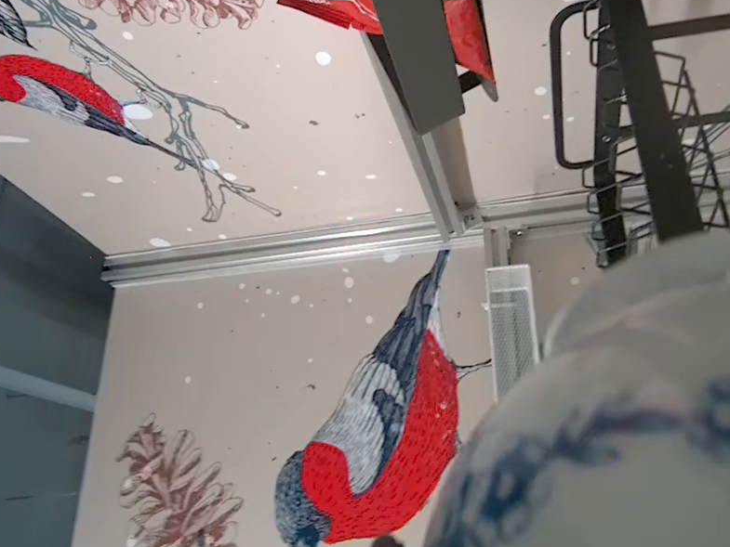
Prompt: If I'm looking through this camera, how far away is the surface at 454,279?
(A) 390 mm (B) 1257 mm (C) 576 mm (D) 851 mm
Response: (D) 851 mm

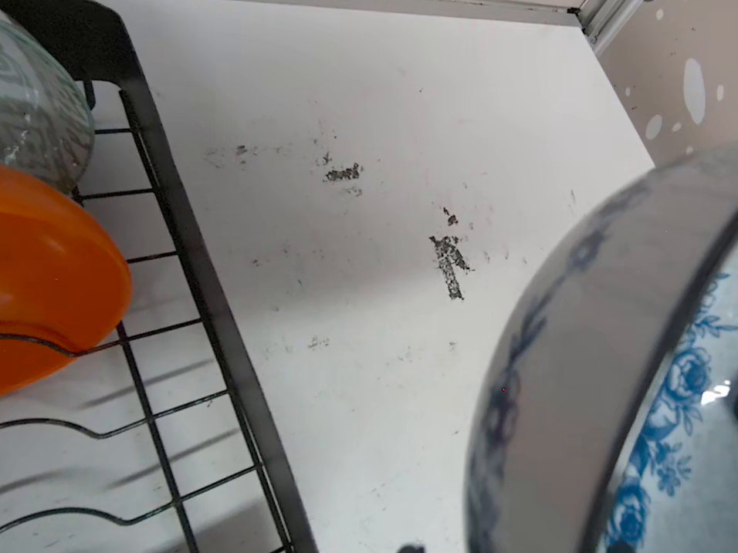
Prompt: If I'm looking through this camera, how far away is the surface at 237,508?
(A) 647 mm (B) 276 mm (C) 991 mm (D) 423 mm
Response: (B) 276 mm

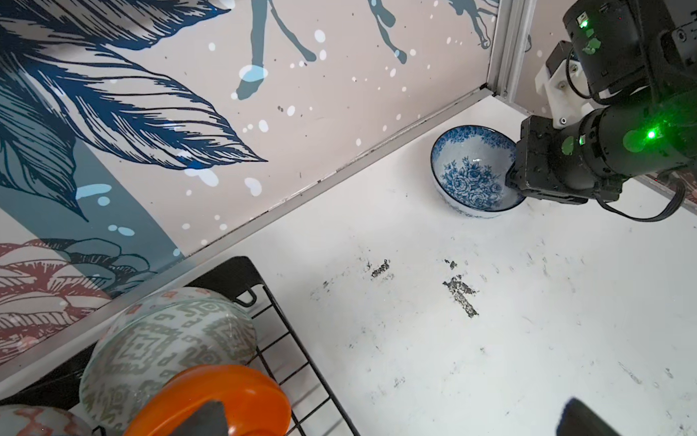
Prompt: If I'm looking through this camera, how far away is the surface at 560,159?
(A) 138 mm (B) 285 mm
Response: (B) 285 mm

